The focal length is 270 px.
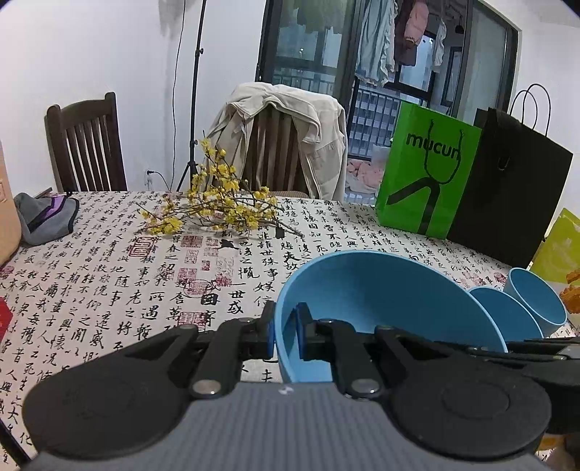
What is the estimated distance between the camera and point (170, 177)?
1702 millimetres

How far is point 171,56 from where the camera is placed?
4.356 feet

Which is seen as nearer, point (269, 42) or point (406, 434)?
point (406, 434)

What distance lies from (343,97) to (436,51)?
152.6 cm

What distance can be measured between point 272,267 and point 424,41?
10.638 feet

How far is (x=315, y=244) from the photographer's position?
1.582 ft

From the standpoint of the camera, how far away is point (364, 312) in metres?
0.201

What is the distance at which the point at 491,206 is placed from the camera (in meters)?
0.488

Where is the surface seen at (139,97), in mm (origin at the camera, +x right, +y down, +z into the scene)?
(-788, -765, 1137)

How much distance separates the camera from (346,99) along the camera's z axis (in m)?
1.767

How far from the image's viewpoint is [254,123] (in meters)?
1.098

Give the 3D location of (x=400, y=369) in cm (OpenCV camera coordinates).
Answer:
(3.2, 3.7, 6.7)

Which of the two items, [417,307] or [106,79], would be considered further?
[106,79]

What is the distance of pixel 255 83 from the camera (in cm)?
103.6

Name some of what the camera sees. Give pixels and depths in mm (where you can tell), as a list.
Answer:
- large blue bowl (384, 301): 199 mm
- grey pouch (47, 217)
- black bag (508, 196): 457 mm
- medium blue bowl (508, 315): 290 mm
- green paper bag (428, 178): 506 mm
- yellow flower branch (218, 210): 481 mm

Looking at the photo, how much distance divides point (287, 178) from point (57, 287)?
1.080 meters

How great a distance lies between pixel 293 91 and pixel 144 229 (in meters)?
0.933

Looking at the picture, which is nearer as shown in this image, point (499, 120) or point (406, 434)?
point (406, 434)
